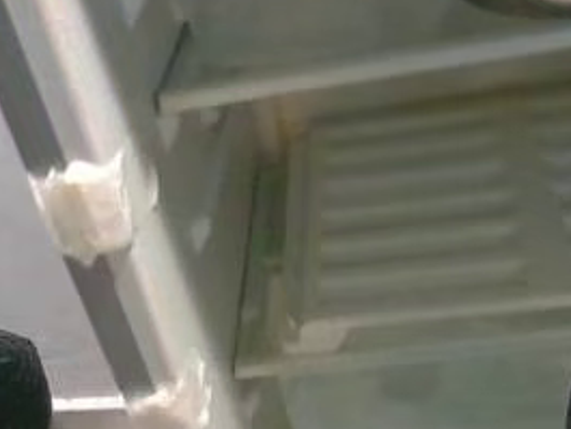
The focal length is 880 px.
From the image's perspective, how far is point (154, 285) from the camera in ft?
1.306

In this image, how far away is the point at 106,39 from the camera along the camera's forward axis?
37.9 centimetres

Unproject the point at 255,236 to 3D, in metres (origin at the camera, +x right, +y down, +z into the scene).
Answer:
(-0.022, 0.016, 0.624)

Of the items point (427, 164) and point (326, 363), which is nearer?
point (326, 363)

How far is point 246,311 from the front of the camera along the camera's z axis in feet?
1.843

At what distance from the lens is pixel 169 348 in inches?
16.29

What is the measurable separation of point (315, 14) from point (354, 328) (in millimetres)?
185

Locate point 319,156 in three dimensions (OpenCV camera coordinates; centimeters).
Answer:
(2.5, -4.3, 67.2)

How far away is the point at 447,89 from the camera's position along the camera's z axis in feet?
2.313

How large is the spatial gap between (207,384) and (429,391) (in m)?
0.151

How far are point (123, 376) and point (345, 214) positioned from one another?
23.4 centimetres

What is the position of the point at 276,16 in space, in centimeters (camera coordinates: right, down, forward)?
(-0.5, -9.5, 43.7)

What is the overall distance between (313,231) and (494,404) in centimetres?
16.3

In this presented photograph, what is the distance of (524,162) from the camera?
2.001ft

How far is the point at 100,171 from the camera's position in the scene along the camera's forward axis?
35.9 cm

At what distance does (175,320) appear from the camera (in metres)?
0.420

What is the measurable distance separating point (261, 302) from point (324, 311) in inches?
2.27

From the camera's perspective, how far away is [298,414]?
1.791 ft

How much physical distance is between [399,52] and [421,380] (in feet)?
0.676
